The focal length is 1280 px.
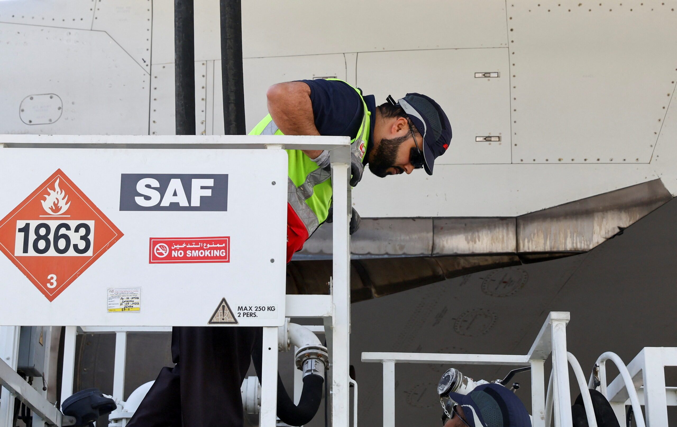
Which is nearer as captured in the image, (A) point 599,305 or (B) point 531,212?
(B) point 531,212

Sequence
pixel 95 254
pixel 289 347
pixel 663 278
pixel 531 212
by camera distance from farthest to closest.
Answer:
pixel 663 278 → pixel 531 212 → pixel 289 347 → pixel 95 254

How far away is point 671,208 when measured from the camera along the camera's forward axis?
11.9 meters

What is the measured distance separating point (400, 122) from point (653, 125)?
4611 millimetres

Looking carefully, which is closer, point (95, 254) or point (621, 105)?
point (95, 254)

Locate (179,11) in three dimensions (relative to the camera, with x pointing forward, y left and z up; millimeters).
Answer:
(7004, 869, 1109)

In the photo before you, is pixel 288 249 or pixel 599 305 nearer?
pixel 288 249

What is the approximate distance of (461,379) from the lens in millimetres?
5582

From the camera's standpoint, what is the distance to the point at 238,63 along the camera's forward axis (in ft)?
23.6

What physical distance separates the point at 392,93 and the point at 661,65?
6.14 ft

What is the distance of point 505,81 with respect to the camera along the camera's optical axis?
29.3 ft

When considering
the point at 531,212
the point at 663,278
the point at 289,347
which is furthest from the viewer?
the point at 663,278

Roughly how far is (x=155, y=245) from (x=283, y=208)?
13.7 inches

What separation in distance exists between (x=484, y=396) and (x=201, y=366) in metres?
1.35

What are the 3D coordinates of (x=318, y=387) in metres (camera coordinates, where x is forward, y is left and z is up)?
(5.62, 0.09, -0.77)

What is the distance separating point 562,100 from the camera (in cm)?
886

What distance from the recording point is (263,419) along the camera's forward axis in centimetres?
318

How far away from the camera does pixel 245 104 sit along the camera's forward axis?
369 inches

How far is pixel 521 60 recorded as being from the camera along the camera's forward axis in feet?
29.6

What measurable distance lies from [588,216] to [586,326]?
4.81m

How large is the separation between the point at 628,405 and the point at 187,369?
2.31 metres

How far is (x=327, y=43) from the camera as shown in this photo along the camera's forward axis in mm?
9219

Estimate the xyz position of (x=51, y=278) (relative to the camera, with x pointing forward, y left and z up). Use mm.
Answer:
(3250, 730, -166)
